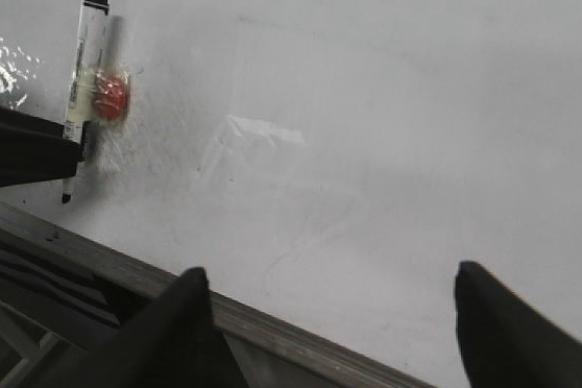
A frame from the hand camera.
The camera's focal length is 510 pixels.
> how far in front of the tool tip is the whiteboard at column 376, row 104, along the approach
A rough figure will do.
0.16 meters.
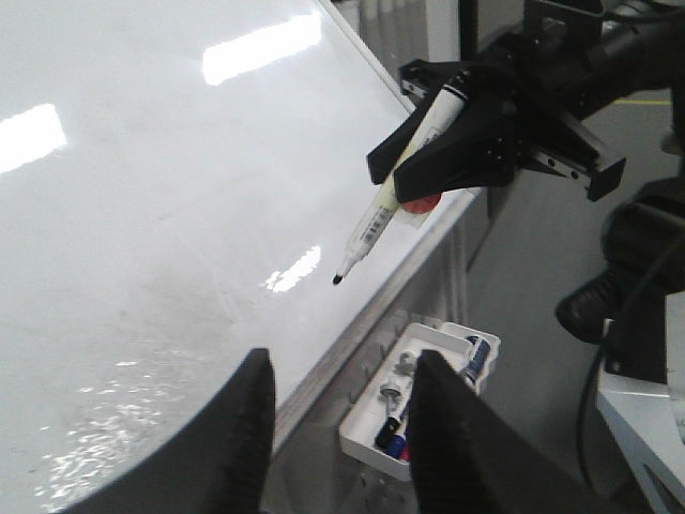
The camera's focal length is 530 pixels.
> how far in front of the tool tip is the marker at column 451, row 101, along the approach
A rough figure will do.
0.21 meters.
